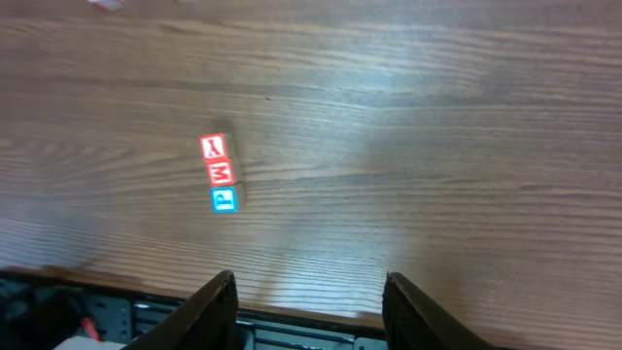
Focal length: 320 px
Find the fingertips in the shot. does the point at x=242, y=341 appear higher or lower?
lower
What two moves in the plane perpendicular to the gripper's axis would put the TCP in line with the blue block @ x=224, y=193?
102 mm to the left / 107 mm down
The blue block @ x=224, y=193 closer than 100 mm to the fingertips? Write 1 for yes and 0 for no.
0
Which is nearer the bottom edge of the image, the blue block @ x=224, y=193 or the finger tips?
the finger tips
